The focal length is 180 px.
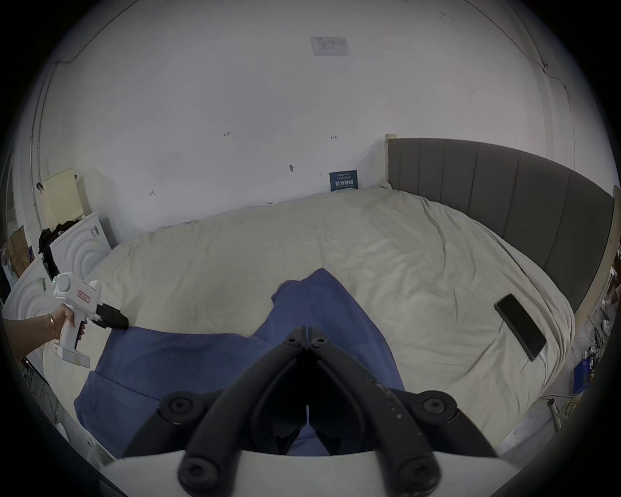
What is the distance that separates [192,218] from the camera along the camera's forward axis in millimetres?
1045

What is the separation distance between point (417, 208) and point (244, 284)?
65.9cm

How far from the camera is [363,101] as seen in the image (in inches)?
33.11

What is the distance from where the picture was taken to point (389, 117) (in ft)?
2.948

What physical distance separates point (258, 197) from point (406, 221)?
83.5cm

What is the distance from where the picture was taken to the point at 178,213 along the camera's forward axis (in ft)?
3.300

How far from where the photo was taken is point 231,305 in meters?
0.352

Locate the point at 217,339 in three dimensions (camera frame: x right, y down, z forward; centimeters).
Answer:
(-16.7, 16.3, 27.6)

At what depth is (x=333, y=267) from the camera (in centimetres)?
42.0

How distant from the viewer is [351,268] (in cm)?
40.7

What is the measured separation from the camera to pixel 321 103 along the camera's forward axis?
32.84 inches

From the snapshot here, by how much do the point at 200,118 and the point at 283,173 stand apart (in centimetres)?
62.8

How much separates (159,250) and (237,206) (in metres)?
0.547

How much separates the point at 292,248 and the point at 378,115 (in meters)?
1.021

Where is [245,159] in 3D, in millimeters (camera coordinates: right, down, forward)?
(-378, -516, 936)

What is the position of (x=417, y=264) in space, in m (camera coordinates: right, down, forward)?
(0.247, 0.036, 0.378)

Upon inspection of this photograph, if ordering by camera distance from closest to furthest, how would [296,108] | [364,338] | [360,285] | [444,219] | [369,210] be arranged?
1. [364,338]
2. [360,285]
3. [444,219]
4. [369,210]
5. [296,108]

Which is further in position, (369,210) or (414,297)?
(369,210)

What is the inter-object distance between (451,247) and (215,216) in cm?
109.4

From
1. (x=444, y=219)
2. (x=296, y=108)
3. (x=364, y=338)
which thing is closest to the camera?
(x=364, y=338)

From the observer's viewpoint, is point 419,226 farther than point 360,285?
Yes

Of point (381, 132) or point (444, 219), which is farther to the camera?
point (381, 132)

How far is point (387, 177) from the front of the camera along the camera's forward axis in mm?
1000
